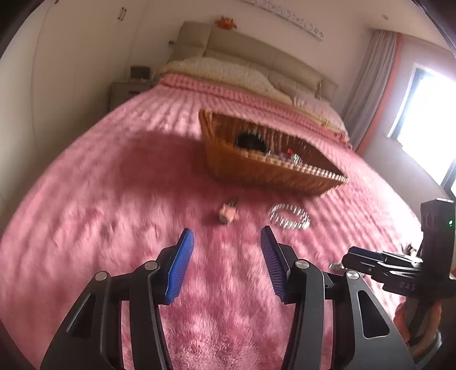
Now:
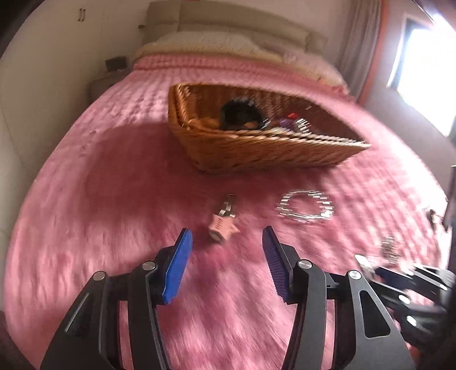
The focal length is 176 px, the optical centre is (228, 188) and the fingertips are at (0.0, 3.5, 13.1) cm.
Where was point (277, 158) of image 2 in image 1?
[273, 178]
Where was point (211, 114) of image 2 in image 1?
[227, 139]
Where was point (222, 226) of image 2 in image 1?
[228, 214]
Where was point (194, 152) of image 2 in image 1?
[215, 161]
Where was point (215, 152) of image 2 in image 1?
[230, 164]
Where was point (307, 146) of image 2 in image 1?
[297, 173]
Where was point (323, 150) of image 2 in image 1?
[308, 178]
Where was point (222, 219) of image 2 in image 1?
[228, 210]
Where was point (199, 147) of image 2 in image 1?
[221, 157]
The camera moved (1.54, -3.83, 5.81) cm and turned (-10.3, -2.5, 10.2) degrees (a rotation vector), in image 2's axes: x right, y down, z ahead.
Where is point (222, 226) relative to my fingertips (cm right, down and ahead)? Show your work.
Same point in image 1: (228, 214)
Lens distortion: small
With the camera's turn undone = (228, 214) rotated by (10.3, 2.5, -10.2) degrees = (237, 181)
Shift in y = 181 - 226 = -45 px
Pixels from centre = 181 - 188 = -7 px
Depth = (focal length * move down - pixels from centre * move ahead) / shift = (176 * (-3.83) - (-7) * 5.81) / (-45) = (-674.08 - (-40.67)) / (-45) = -633.41 / (-45) = 14.1 cm
Right of the camera = (x - centre x) * depth / focal length = (222 - 228) * 14.1 / 176 = -0.5 cm
Down from the camera = (y - centre y) * depth / focal length = (226 - 188) * 14.1 / 176 = 3.0 cm
Offset = (right, down, depth) - fingertips = (-0.5, 3.0, 14.1) - (0.0, 3.5, 13.1) = (-0.5, -0.5, 1.0) cm
Would closing now pinch that exact spot? maybe
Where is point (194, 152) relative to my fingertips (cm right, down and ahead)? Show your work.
Same point in image 1: (215, 161)
Lens distortion: small
With the camera's turn undone = (215, 161) rotated by (10.3, 2.5, -10.2) degrees = (215, 130)
Shift in y = 130 - 152 = -22 px
Pixels from centre = 130 - 188 = -58 px
Depth = (focal length * move down - pixels from centre * move ahead) / shift = (176 * (-3.83) - (-58) * 5.81) / (-22) = (-674.08 - (-336.98)) / (-22) = -337.1 / (-22) = 15.3 cm
Right of the camera = (x - centre x) * depth / focal length = (194 - 228) * 15.3 / 176 = -3.0 cm
Down from the camera = (y - centre y) * depth / focal length = (152 - 188) * 15.3 / 176 = -3.1 cm
Offset = (right, down, depth) - fingertips = (-3.0, -3.1, 15.3) - (0.0, 3.5, 13.1) = (-3.0, -6.6, 2.2) cm
Would closing now pinch that exact spot? no
